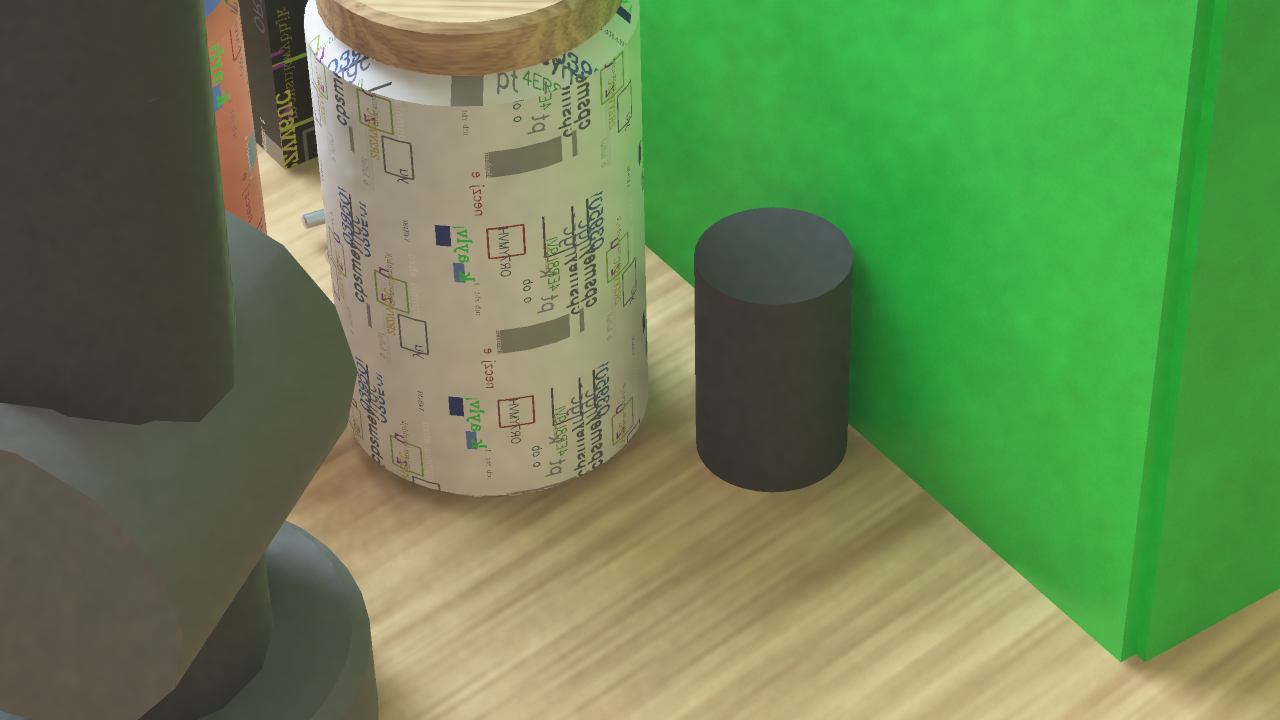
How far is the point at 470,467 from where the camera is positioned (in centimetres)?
78.0

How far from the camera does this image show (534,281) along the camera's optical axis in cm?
74.4

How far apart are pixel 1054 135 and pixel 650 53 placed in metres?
0.18

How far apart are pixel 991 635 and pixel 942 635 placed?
0.01 meters

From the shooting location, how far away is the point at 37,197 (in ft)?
1.91

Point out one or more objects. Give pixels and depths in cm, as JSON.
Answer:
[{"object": "cylinder", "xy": [772, 348], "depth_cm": 76.2}]

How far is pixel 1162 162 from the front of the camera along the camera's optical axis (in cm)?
65.1

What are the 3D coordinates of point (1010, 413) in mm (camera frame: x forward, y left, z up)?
(743, -91, -13)

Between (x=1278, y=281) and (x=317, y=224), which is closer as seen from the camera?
(x=1278, y=281)

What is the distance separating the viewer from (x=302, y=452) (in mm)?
669

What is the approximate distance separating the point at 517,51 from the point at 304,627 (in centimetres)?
14.4

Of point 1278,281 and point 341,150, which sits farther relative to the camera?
point 341,150

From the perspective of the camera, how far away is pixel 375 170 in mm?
728

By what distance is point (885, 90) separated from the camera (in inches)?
28.92

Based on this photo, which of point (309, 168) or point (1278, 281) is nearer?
point (1278, 281)

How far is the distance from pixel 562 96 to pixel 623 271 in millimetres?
67

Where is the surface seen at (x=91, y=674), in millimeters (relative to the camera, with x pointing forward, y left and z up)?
(646, 118, -67)

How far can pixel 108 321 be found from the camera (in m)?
0.61
